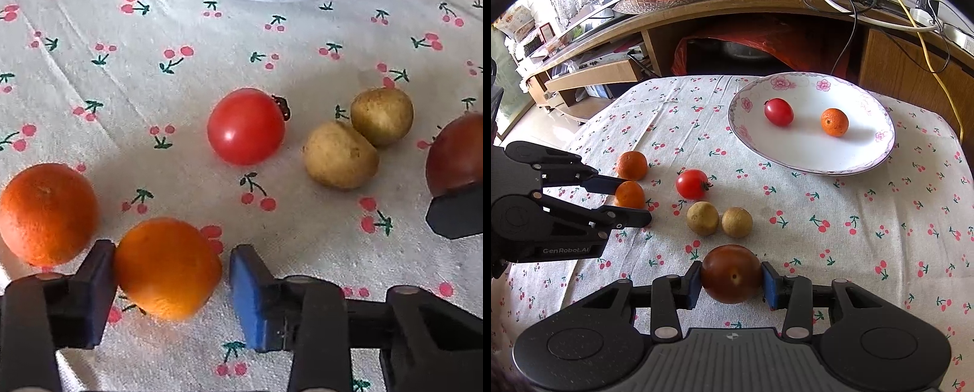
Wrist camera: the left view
In this image, the depth of point (176, 156) is roughly 19 cm.
The 3D distance between point (176, 156) and point (25, 189) comes to 6 cm.
Point (290, 56) appears at a camera distance of 22 cm.
Judging by eye, point (206, 258) is 15 cm from the camera.
In the comparison between point (155, 215) and point (25, 189), the closer to the camera is point (25, 189).
The Euclidean distance from point (383, 222) to point (155, 215) measures 9 cm.
